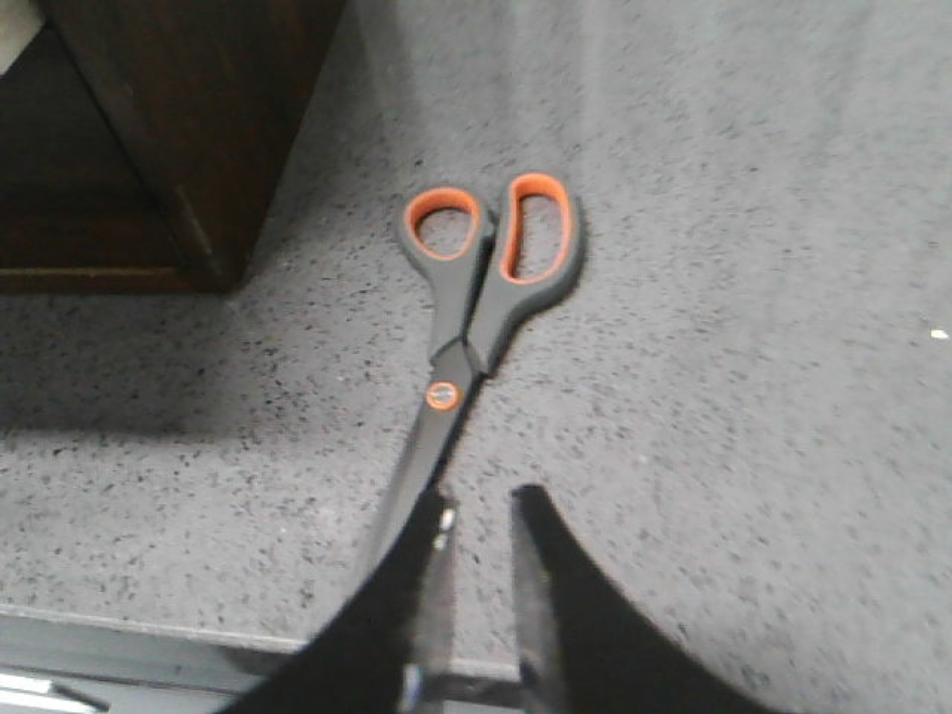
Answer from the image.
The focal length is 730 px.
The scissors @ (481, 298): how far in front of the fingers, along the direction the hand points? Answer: about 16.3 cm
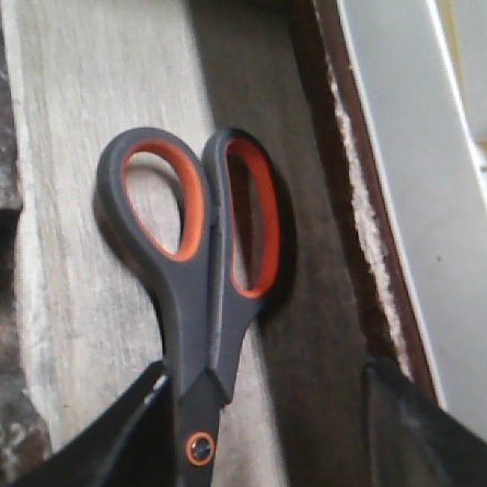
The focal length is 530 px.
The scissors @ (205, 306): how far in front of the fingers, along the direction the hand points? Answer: about 7.1 cm
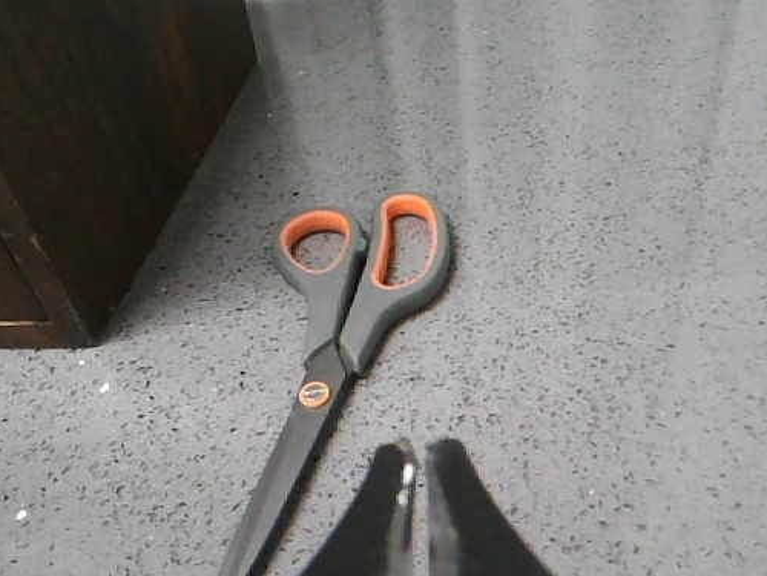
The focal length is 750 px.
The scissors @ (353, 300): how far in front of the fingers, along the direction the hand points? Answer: about 18.0 cm
